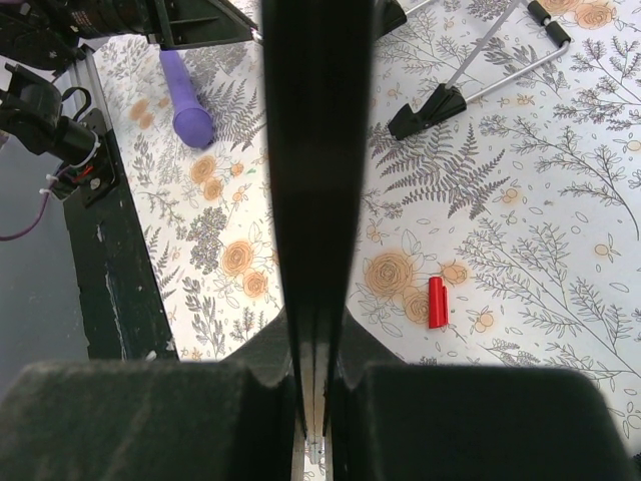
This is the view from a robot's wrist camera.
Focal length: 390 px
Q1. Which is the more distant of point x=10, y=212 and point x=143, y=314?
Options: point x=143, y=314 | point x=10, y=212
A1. point x=10, y=212

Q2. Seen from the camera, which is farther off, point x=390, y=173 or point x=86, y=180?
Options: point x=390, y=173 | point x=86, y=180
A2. point x=86, y=180

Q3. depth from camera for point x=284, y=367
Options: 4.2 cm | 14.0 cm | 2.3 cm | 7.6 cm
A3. 7.6 cm

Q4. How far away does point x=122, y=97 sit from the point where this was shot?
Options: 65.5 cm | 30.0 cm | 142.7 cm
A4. 65.5 cm

